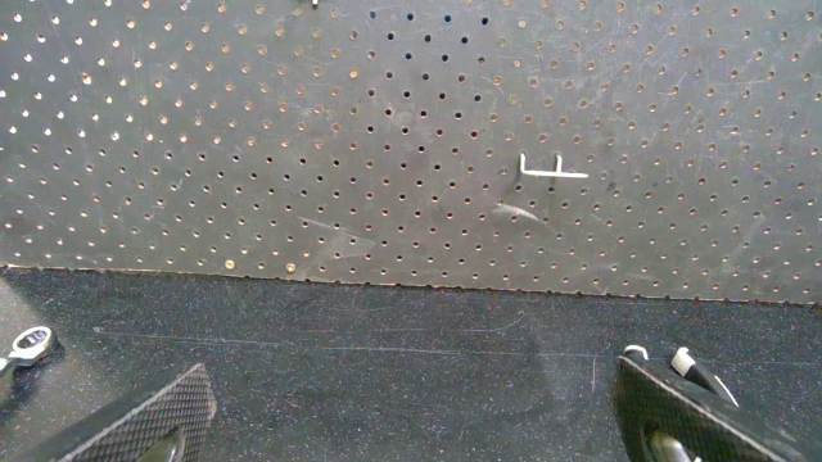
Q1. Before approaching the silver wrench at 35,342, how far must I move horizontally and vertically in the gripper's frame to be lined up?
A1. It's 264mm left and 122mm down.

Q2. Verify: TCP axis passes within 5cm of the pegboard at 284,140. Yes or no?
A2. No.

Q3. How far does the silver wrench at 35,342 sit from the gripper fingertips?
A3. 320mm.

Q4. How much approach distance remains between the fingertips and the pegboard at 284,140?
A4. Looks like 239mm.

